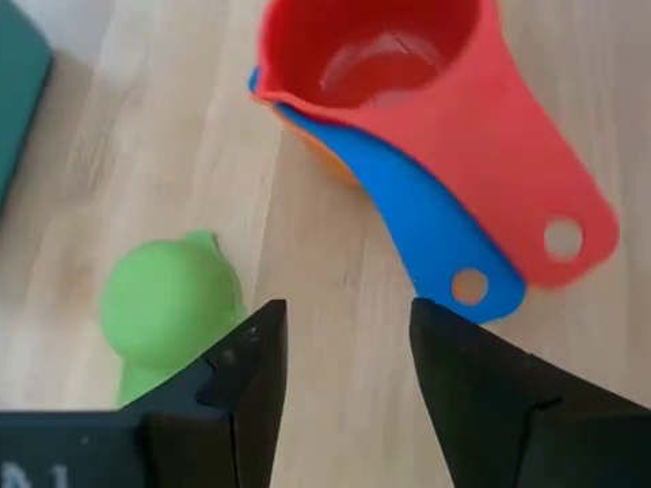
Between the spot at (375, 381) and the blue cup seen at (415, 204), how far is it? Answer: roughly 7.6 cm
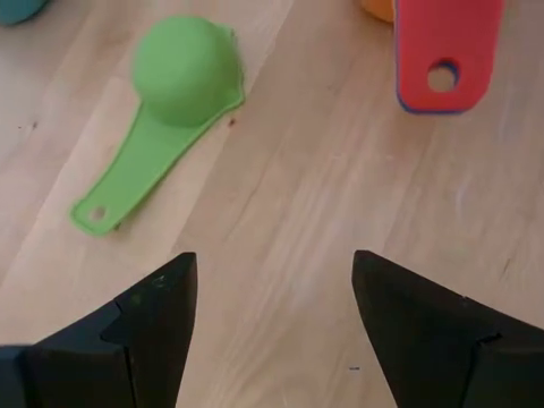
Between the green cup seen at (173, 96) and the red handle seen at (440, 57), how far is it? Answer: roughly 12.1 cm
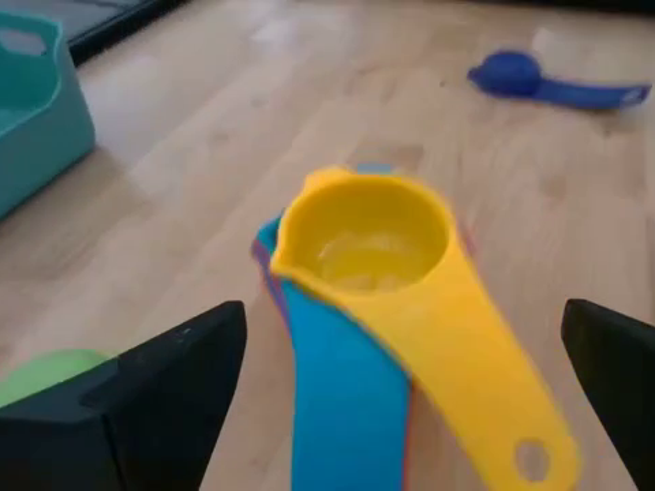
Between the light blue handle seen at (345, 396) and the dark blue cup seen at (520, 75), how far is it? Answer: roughly 29.8 cm
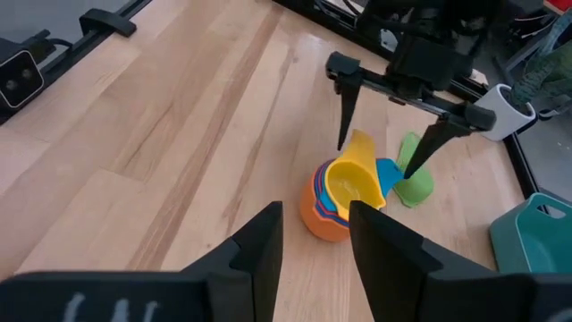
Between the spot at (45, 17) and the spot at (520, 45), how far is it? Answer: roughly 411.1 cm
